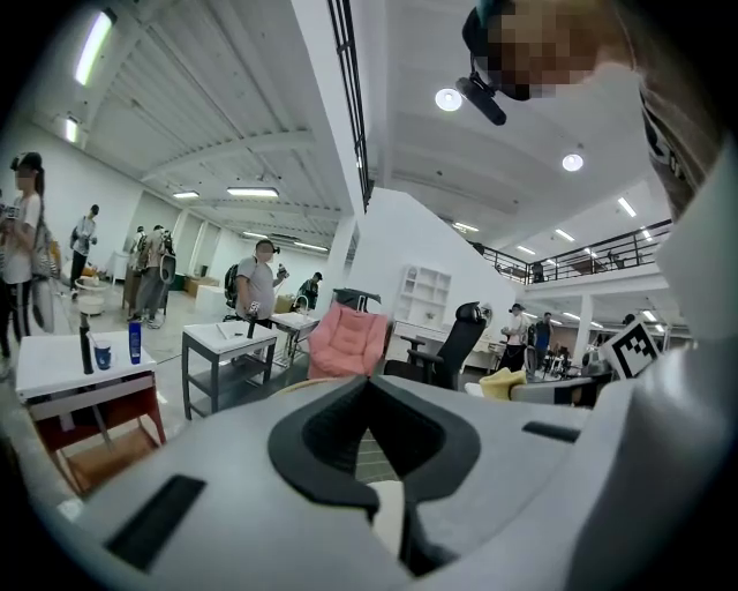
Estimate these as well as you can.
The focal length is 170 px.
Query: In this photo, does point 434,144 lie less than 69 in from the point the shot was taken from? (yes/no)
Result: no
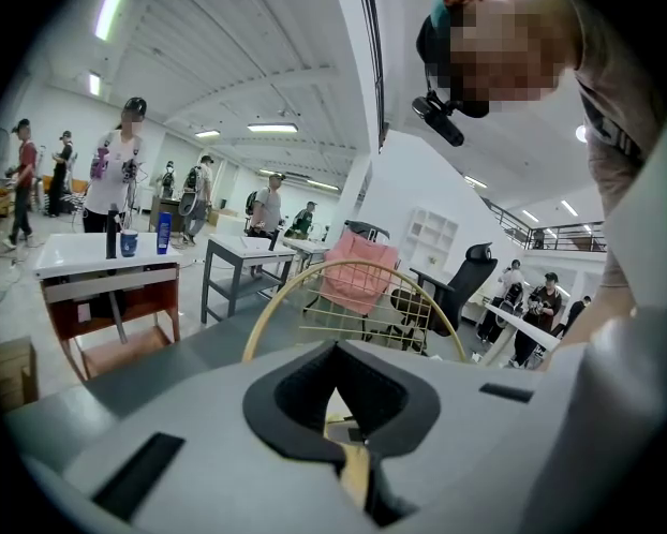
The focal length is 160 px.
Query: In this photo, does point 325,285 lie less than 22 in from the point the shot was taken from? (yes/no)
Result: no
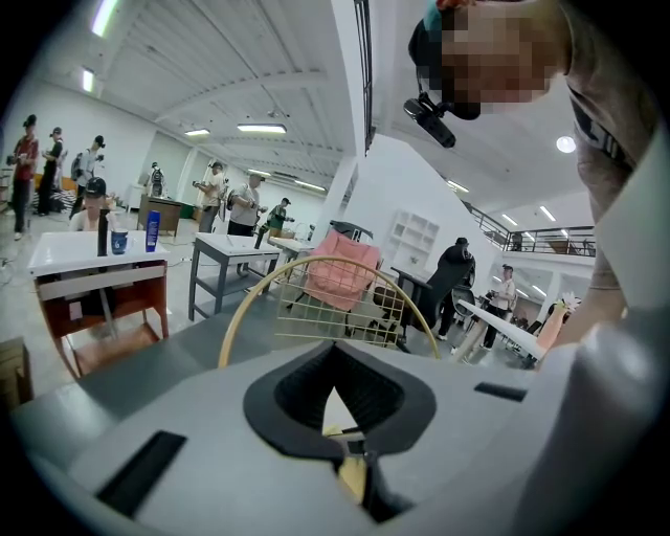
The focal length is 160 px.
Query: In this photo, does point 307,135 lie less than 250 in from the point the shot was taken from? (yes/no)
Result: yes
